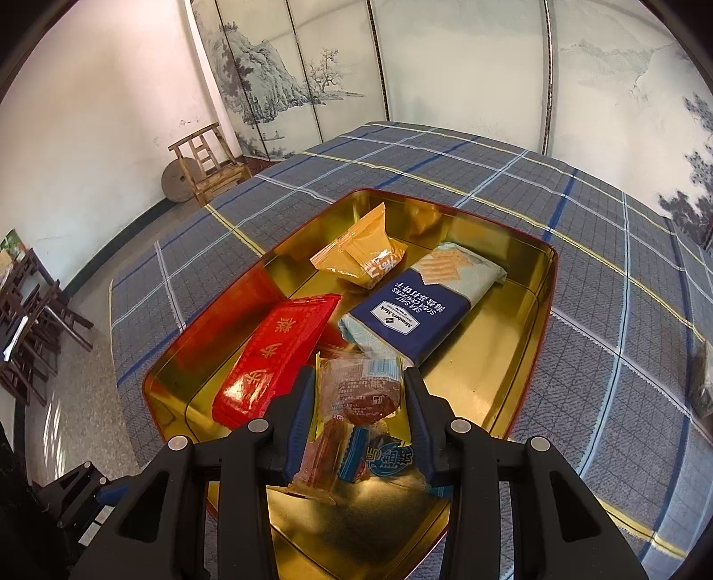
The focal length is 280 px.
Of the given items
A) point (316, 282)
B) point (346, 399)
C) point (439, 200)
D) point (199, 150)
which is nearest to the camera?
point (346, 399)

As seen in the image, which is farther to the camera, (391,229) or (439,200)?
(439,200)

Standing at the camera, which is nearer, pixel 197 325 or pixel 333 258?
pixel 197 325

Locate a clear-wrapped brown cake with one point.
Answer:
(361, 393)

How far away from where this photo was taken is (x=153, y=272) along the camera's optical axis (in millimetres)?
308

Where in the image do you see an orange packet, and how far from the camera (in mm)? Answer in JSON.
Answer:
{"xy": [361, 254], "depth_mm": 200}

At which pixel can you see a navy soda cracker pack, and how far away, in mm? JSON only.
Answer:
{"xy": [424, 308], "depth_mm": 170}

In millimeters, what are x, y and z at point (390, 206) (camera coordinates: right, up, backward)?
(29, 84, -231)

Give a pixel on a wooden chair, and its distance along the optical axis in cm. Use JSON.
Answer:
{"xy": [210, 165], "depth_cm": 170.6}

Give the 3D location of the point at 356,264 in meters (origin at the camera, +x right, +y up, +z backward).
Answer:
(-0.001, 0.028, -0.201)

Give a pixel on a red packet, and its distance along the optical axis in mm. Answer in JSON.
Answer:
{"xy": [272, 362], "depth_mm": 158}

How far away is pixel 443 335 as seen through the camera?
0.526ft

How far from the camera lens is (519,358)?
159mm

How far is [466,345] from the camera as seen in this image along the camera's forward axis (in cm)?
17.4

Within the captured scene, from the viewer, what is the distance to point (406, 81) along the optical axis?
60.6 cm

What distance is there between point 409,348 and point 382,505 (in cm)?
9.1

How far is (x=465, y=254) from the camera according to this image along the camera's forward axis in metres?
0.203

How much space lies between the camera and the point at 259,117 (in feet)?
4.172

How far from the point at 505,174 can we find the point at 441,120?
1.481 ft

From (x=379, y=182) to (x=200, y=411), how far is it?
33.5 cm

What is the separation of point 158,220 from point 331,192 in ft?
9.568

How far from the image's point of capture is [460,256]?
20.2cm
